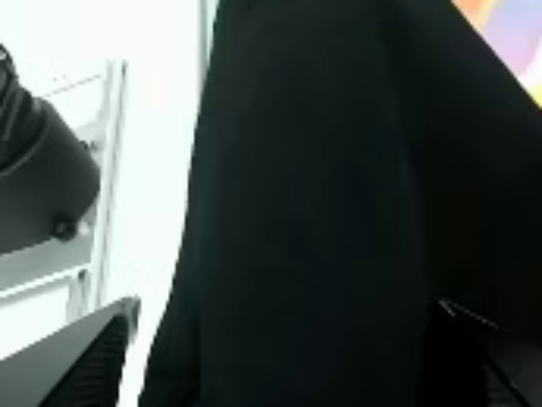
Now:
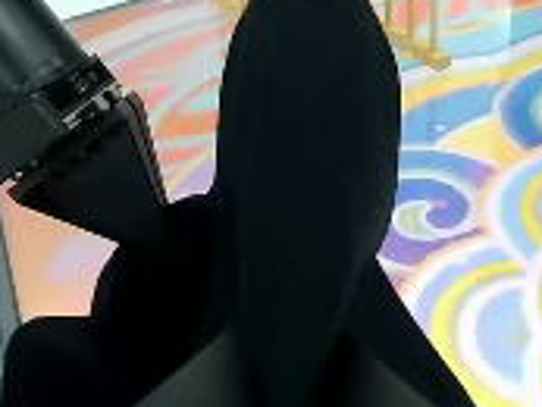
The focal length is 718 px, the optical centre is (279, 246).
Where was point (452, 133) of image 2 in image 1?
out of view
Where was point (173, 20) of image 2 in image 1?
out of view
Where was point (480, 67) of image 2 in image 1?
out of view
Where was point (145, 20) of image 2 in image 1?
out of view
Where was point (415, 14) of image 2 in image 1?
out of view
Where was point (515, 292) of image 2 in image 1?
out of view
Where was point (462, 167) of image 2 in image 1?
out of view
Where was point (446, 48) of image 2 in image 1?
out of view
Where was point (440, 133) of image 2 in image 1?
out of view
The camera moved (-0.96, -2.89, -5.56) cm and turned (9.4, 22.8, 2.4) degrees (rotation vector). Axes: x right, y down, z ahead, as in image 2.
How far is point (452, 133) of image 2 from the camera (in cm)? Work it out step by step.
Same point in image 1: out of view, so can't triangulate
Estimated depth ≈ 69.5 cm
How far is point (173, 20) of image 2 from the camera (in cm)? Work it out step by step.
Same point in image 1: out of view, so can't triangulate
Estimated depth ≈ 95.1 cm
